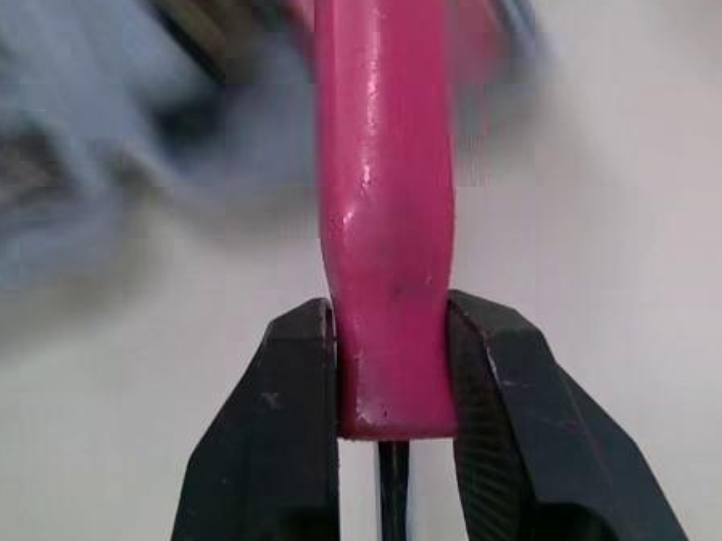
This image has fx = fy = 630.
[request] Find which of the spot at [255, 364] and the spot at [82, 348] lies farther from the camera.
[reply] the spot at [82, 348]
[request] The spot at [102, 129] is how far from the spot at [255, 364] (m)?
[reply] Around 0.094 m.
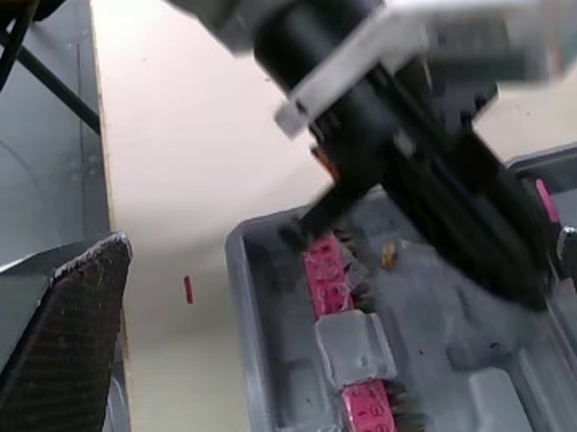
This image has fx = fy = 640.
[request] Find which of the spot at [493, 221] and the spot at [135, 119] lies farther from the camera.
[reply] the spot at [135, 119]
[request] The spot at [493, 221] is how far from the spot at [431, 202] (m)?
[reply] Around 0.024 m.
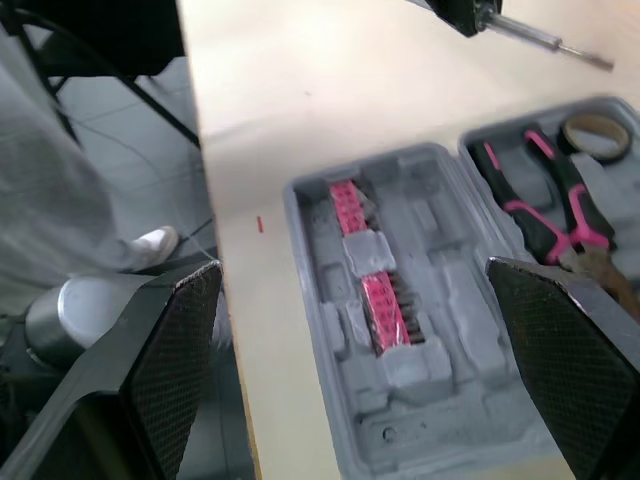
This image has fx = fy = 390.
[request] Find which of the spot at [384, 111] and the spot at [310, 331] lies farther from the camera.
[reply] the spot at [384, 111]
[request] The spot at [213, 96] is how far from the spot at [310, 250] (m)?
[reply] Around 0.227 m.
